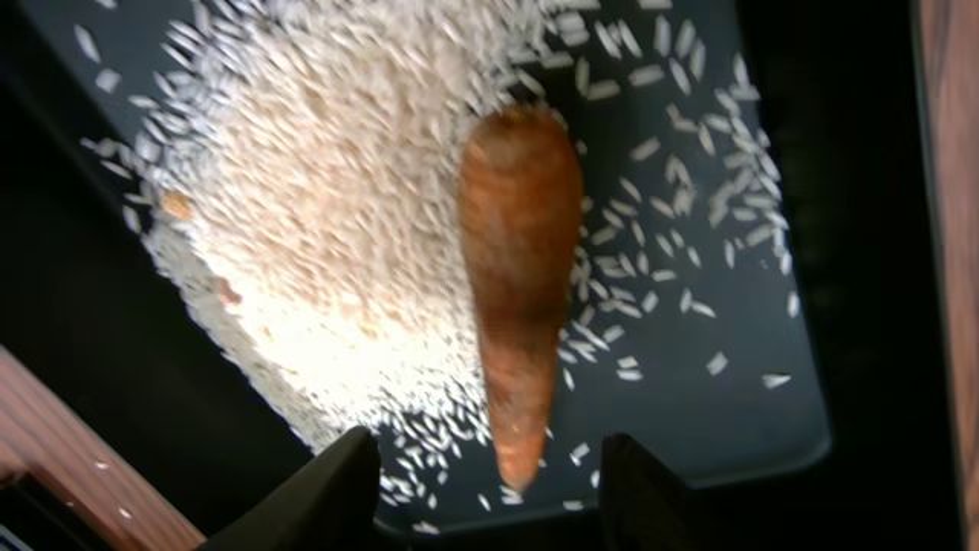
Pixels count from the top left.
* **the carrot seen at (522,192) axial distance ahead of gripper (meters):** 0.021
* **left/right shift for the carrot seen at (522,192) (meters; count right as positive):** 0.007
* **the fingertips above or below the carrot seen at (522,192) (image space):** below
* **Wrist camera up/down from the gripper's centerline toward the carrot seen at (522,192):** up
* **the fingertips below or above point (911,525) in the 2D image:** above
